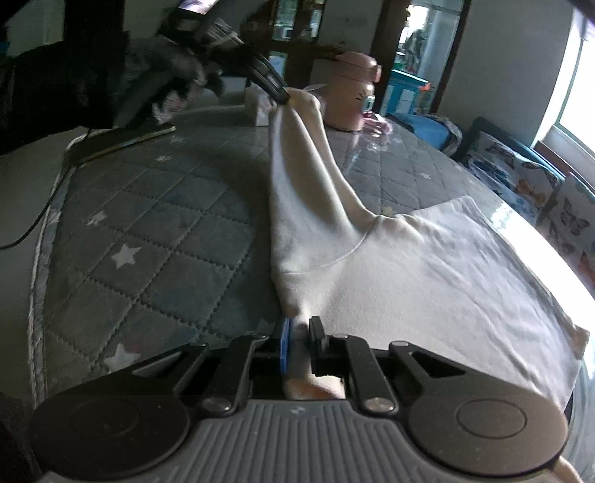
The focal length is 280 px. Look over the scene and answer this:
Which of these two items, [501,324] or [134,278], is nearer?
[134,278]

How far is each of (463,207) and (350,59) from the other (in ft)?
1.042

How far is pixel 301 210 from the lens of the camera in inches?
9.81

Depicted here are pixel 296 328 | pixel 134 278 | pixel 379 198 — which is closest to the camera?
pixel 296 328

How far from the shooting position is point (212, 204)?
0.831 feet

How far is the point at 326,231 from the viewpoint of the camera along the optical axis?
0.795ft

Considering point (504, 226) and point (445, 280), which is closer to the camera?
point (445, 280)

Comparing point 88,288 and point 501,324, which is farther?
point 501,324

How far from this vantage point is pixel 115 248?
7.68 inches

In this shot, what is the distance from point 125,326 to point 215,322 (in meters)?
0.062

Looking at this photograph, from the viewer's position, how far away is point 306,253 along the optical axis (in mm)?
219

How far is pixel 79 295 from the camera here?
15.8 cm

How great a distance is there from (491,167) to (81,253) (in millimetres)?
1787

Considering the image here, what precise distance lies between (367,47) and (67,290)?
9.313 ft

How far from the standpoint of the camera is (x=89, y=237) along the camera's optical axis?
0.197m

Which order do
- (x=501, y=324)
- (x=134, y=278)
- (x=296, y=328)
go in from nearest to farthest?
(x=296, y=328) < (x=134, y=278) < (x=501, y=324)

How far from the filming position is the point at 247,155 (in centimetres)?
33.4

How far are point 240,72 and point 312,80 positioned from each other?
3.103 m

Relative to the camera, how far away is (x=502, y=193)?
3.899ft

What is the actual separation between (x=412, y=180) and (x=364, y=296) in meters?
0.255

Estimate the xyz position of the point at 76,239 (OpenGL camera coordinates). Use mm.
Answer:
(-200, 17, -192)

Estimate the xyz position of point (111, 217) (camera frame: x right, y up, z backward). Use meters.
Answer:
(-0.177, 0.038, -0.218)

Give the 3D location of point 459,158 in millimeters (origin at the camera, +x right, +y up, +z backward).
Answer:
(1006, 619, -1432)
